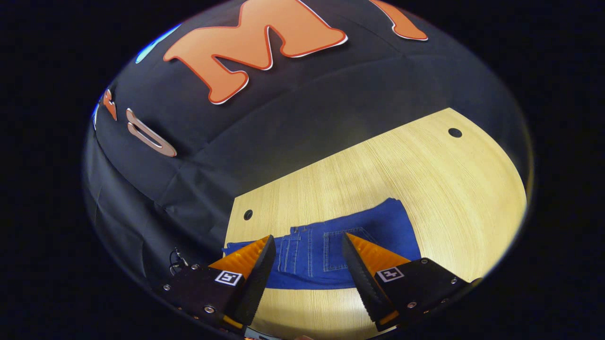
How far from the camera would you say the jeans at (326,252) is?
33.0 centimeters
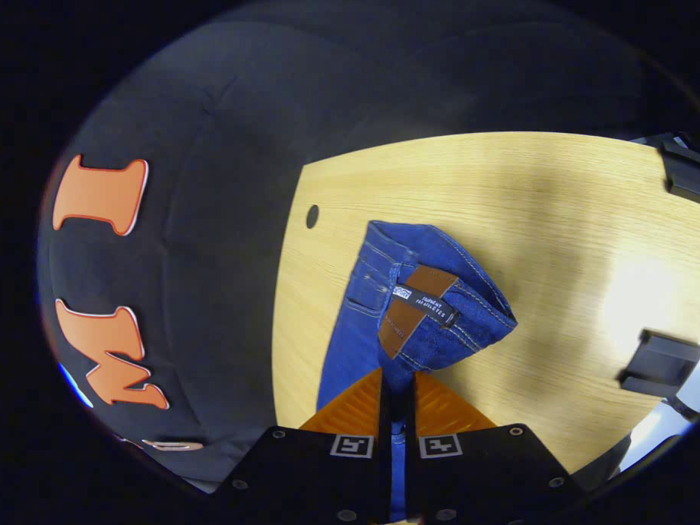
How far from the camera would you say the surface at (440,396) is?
9.8 centimeters
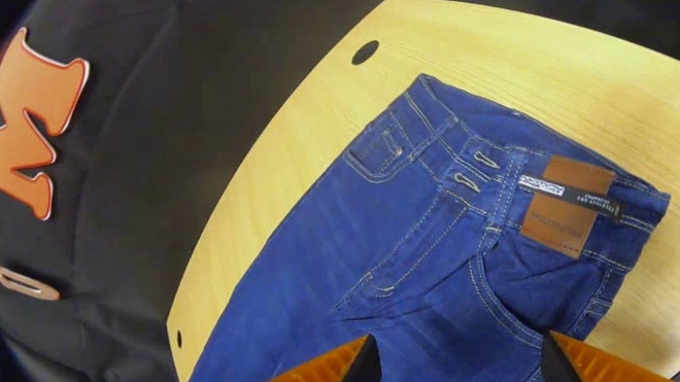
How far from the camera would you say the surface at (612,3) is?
44.6 centimeters
